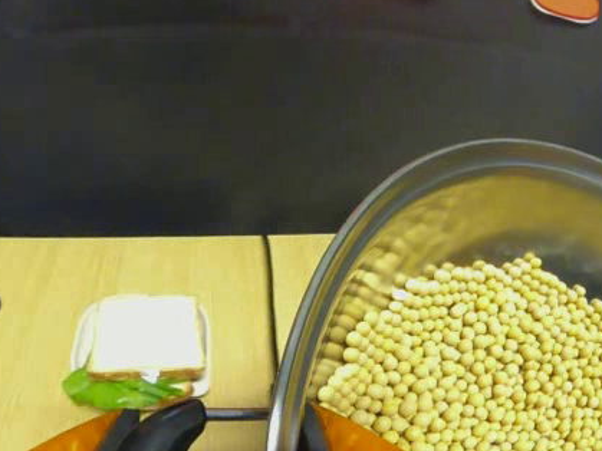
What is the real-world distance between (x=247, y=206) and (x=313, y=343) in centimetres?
57.3

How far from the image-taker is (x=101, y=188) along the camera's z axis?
0.624m

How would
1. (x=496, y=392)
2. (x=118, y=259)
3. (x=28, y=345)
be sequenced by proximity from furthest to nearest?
(x=118, y=259), (x=28, y=345), (x=496, y=392)

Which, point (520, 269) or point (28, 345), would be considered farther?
point (28, 345)

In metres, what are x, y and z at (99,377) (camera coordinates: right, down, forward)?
(-0.167, 0.151, 0.344)

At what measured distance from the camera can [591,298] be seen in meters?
0.216

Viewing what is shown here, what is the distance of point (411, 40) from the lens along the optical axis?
20.62 inches

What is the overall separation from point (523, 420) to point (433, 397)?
1.97 inches

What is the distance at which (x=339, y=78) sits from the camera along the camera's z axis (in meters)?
0.559

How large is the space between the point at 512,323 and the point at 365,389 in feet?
0.276

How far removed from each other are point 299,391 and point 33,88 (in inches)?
22.23

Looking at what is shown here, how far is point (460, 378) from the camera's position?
17.7cm

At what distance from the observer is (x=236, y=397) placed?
39.4 cm

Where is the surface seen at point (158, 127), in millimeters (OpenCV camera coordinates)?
(-186, -150, 570)

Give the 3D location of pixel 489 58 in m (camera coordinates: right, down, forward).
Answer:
(0.264, -0.247, 0.540)

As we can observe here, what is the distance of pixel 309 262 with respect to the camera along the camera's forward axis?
1.907 ft

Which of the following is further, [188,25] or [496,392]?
[188,25]

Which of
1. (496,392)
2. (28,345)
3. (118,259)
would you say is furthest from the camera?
(118,259)

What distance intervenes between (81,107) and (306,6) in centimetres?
32.4

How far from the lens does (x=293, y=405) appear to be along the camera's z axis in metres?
0.119

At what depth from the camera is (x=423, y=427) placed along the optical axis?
0.159 meters

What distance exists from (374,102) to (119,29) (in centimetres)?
34.5

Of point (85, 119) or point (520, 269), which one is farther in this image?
point (85, 119)
